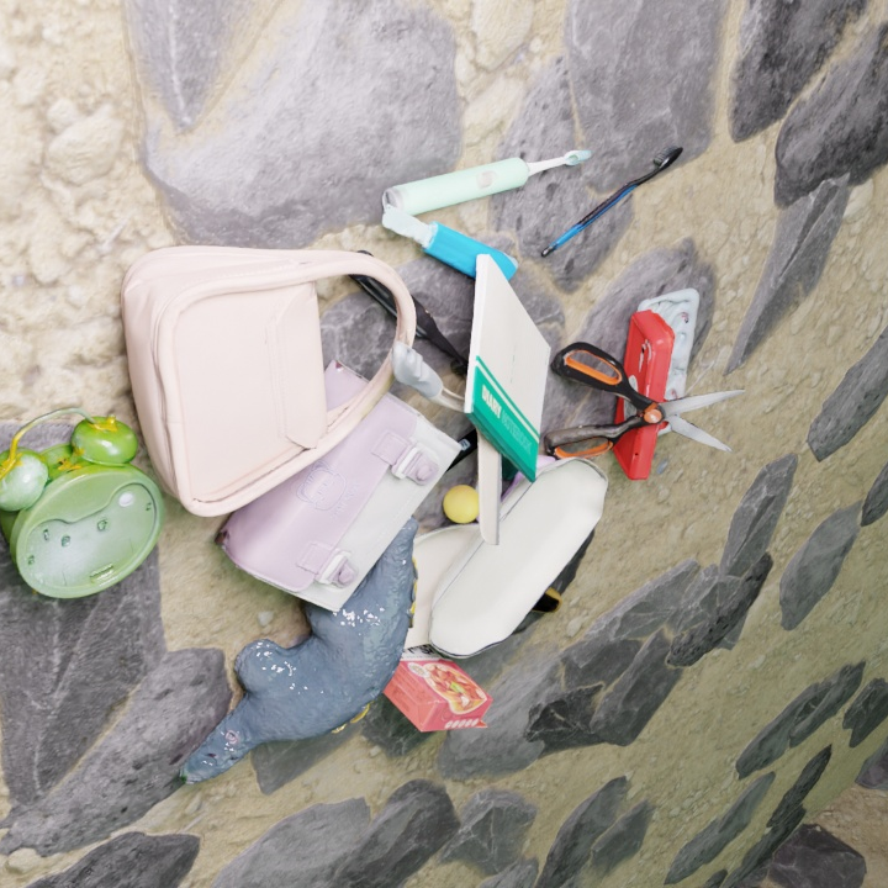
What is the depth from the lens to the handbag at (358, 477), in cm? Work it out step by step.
Edges: (398, 397), (276, 588)
Actual size across the line of sight ≈ 20.2 cm
Size in pixels = sqrt((398 - 276)^2 + (588 - 397)^2) = 227 px
Focal length ≈ 1130 px
Distance = focal length * actual size / size in pixels = 1130 * 20.2 / 227 = 100.6 cm
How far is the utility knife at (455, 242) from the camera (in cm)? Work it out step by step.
Edges: (382, 216), (513, 276)
Actual size across the line of sight ≈ 12.4 cm
Size in pixels = sqrt((513 - 382)^2 + (276 - 216)^2) = 144 px
Distance = focal length * actual size / size in pixels = 1130 * 12.4 / 144 = 97.3 cm
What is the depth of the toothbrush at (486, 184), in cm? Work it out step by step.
Edges: (383, 206), (591, 154)
Actual size across the line of sight ≈ 18.6 cm
Size in pixels = sqrt((591 - 383)^2 + (206 - 154)^2) = 214 px
Distance = focal length * actual size / size in pixels = 1130 * 18.6 / 214 = 98.2 cm
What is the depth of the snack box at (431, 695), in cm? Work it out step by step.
Edges: (404, 652), (483, 727)
Actual size across the line of sight ≈ 12.3 cm
Size in pixels = sqrt((483 - 404)^2 + (727 - 652)^2) = 109 px
Distance = focal length * actual size / size in pixels = 1130 * 12.3 / 109 = 127.5 cm
